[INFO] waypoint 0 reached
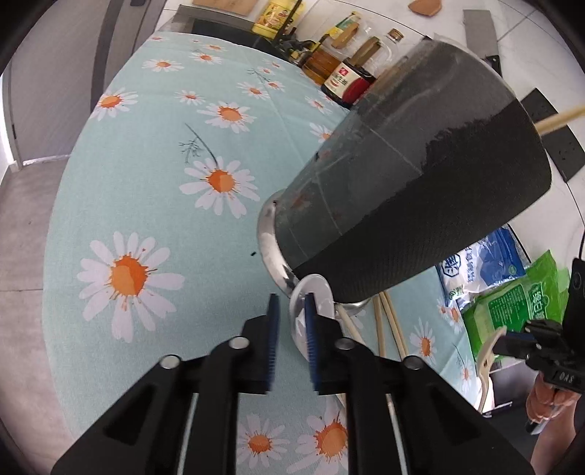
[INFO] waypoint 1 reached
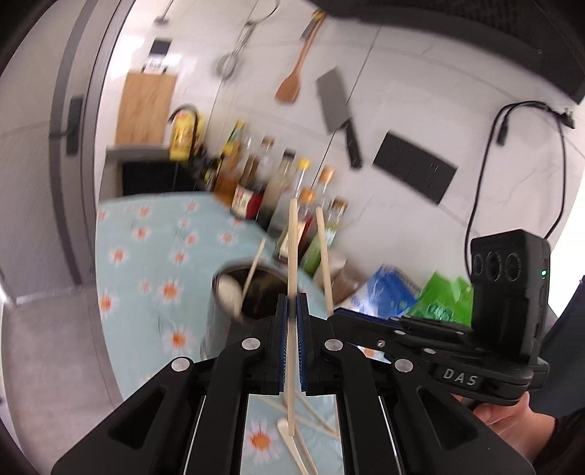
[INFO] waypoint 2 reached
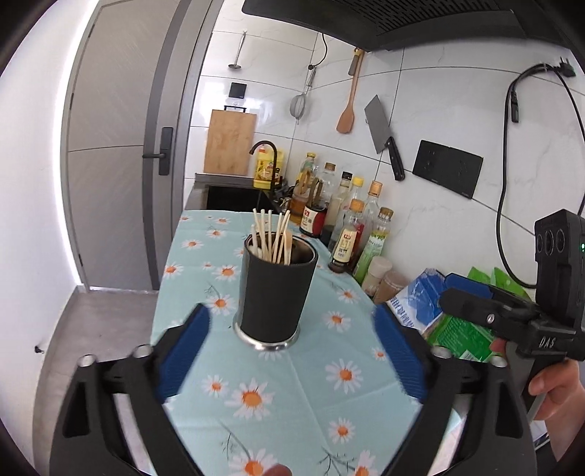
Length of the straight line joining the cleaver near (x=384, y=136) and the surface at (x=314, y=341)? 54.0 centimetres
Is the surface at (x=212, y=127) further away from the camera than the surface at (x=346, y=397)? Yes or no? Yes
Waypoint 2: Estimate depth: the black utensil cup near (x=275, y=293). 29.2 centimetres
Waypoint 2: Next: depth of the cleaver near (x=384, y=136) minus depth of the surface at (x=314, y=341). 16.0 centimetres
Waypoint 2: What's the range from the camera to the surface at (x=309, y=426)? 22.8 centimetres
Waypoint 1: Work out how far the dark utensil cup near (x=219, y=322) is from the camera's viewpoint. 22.0 centimetres
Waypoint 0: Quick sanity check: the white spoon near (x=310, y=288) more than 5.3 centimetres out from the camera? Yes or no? Yes
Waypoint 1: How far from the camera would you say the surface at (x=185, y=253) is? 47.4 centimetres
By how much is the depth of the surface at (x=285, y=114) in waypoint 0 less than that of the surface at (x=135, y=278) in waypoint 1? 8.6 centimetres
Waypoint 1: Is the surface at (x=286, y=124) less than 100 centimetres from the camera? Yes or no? Yes
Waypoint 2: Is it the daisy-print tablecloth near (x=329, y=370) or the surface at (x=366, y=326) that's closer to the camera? The daisy-print tablecloth near (x=329, y=370)
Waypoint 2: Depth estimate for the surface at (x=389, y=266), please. 49.3 centimetres
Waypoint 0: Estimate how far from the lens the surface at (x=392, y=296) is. 20.6 centimetres
